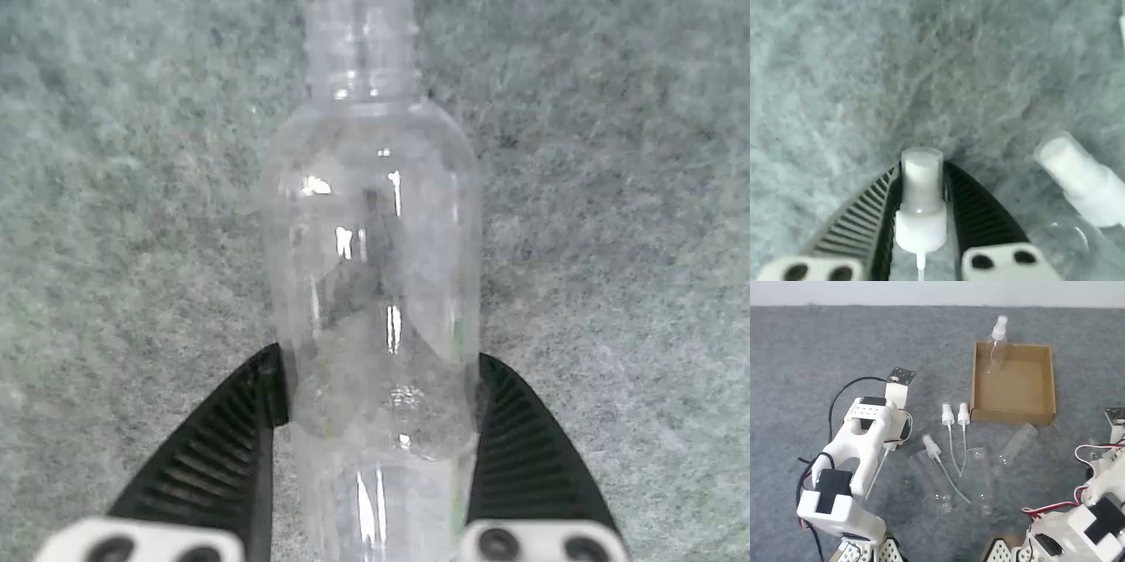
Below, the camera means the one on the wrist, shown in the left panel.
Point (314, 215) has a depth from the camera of 115 millimetres.
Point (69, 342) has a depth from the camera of 133 millimetres.
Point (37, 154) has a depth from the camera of 116 millimetres.
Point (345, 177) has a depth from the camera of 111 millimetres.
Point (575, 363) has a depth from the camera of 143 millimetres.
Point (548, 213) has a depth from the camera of 127 millimetres.
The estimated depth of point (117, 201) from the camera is 121 millimetres.
